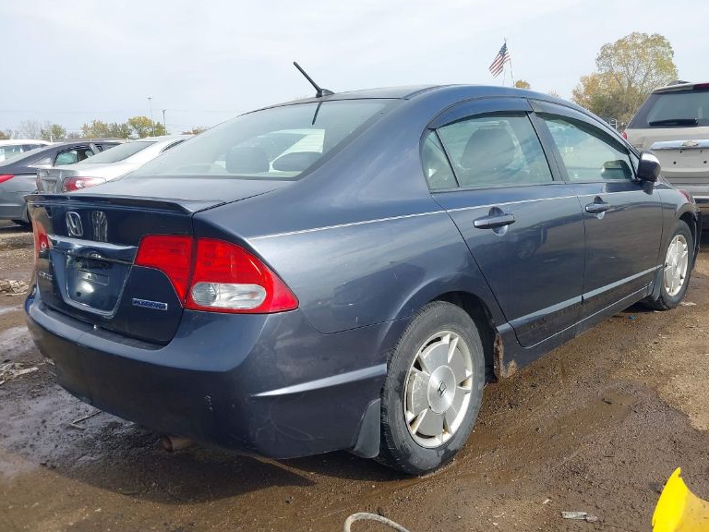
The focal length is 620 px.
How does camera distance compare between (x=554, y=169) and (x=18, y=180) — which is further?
(x=18, y=180)

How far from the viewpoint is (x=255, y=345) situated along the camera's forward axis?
197 cm

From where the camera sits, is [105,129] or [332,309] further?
[105,129]

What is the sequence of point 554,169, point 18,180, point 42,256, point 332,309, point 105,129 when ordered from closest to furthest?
point 332,309, point 42,256, point 554,169, point 18,180, point 105,129

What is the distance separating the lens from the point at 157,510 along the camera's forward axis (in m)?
2.44

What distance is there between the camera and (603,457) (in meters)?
2.70

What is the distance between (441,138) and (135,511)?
2.02 metres

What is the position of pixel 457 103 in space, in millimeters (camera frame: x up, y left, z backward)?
(774, -492, -2946)

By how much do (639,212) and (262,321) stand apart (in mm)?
2916

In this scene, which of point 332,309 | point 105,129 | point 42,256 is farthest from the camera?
point 105,129

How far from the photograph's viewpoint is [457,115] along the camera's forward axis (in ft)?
9.58

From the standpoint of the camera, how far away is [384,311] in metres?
2.25

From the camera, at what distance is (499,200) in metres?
2.87

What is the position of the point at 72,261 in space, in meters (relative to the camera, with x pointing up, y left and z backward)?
(0.02, 1.11, -2.46)

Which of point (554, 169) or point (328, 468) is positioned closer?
point (328, 468)

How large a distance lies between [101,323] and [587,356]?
296 centimetres

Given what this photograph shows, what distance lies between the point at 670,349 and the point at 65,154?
9.85 m

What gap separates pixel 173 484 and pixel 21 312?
3487 mm

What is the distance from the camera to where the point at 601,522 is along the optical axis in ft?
7.41

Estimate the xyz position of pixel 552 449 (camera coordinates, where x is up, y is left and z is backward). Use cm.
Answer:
(-84, -90, -280)

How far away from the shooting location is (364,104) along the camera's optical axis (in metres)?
2.89

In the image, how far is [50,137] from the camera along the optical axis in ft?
202

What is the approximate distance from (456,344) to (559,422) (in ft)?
2.74
